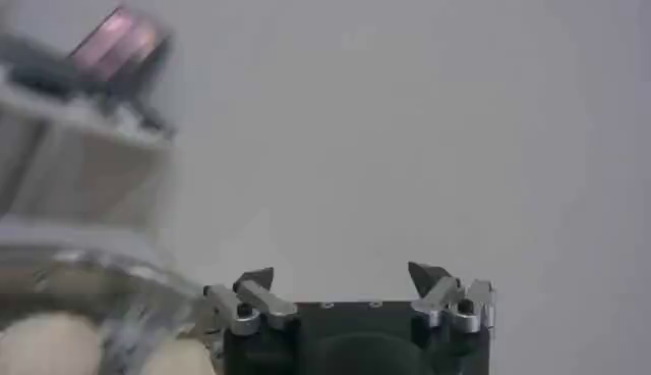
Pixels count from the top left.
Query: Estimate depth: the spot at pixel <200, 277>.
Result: 0.696 meters.
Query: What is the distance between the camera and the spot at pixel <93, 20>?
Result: 1.207 meters.
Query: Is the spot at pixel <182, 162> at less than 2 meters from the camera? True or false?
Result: True.
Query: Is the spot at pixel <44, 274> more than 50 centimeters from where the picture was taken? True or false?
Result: False.
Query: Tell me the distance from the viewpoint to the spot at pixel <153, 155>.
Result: 0.864 meters.
